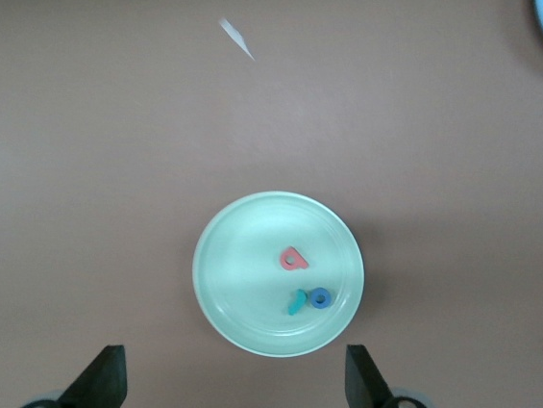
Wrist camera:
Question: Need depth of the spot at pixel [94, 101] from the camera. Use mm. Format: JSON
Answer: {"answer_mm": 450}

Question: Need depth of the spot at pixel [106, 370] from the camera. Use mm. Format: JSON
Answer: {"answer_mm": 128}

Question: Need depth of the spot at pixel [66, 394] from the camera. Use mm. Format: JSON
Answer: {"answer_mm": 113}

